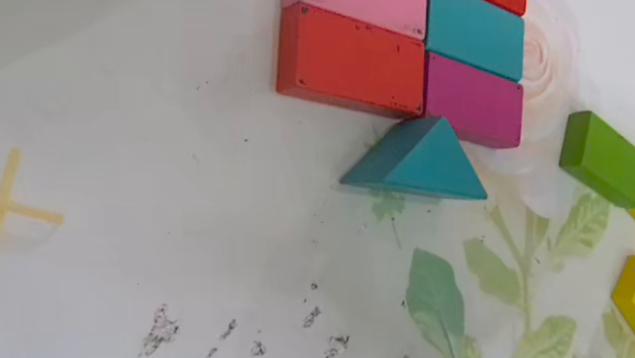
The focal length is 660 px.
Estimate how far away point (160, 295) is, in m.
0.22
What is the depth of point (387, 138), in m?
0.28
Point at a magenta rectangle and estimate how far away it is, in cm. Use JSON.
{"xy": [476, 99], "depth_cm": 29.7}
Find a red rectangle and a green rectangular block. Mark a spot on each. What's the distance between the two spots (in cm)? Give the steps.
Red rectangle: at (346, 62), depth ≈ 25.2 cm
Green rectangular block: at (602, 161), depth ≈ 35.9 cm
Difference in the image plane ≈ 13.1 cm
Depth difference = 35.9 - 25.2 = 10.7 cm
Distance = √(difference in the image plane² + depth difference²) = √(13.1² + 10.7²) = 16.9 cm
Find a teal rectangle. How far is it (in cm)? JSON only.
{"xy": [476, 34], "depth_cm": 29.8}
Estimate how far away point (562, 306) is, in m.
0.36
